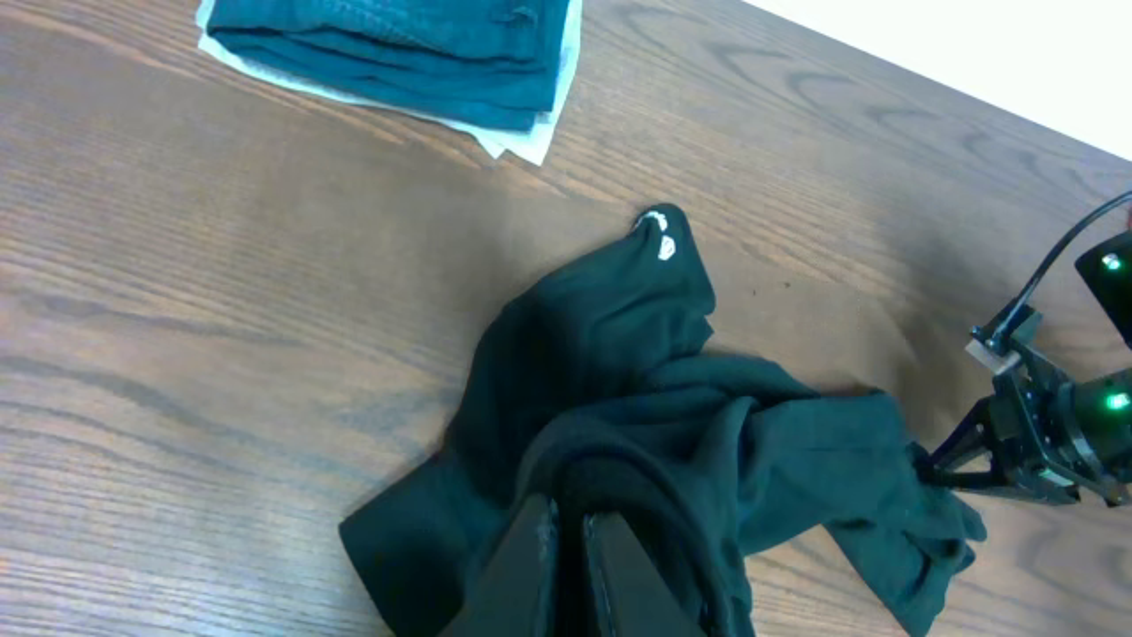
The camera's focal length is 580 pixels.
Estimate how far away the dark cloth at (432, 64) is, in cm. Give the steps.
Real size ≈ 21.7 cm
Opposite edges: (266, 64), (558, 64)
Apparent size = 558 − 266 = 292 px
Depth = focal length × real size / apparent size = 580 × 21.7 / 292 = 43.1 cm
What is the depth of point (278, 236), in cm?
40.4
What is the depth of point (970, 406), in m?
0.527
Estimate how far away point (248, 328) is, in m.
0.376
